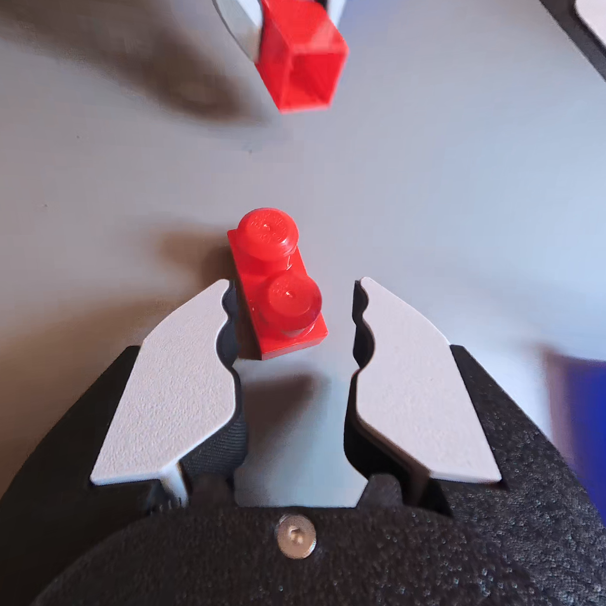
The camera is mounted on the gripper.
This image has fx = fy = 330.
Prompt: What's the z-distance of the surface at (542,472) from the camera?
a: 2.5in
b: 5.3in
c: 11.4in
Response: a

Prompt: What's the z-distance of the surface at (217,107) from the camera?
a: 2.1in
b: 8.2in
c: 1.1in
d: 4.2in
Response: b

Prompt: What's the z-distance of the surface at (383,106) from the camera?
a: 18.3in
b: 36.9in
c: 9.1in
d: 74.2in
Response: c

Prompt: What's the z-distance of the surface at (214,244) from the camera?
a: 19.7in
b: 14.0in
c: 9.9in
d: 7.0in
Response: d

